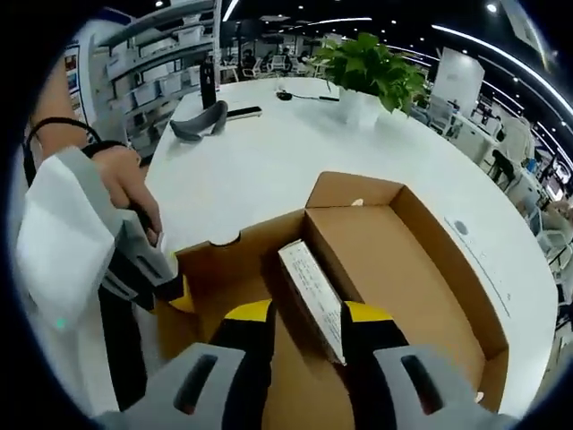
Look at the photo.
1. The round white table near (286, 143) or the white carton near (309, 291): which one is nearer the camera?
The white carton
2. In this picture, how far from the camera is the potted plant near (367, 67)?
Approx. 36.4 centimeters
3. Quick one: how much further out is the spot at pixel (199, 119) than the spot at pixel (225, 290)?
Approx. 24.7 centimeters
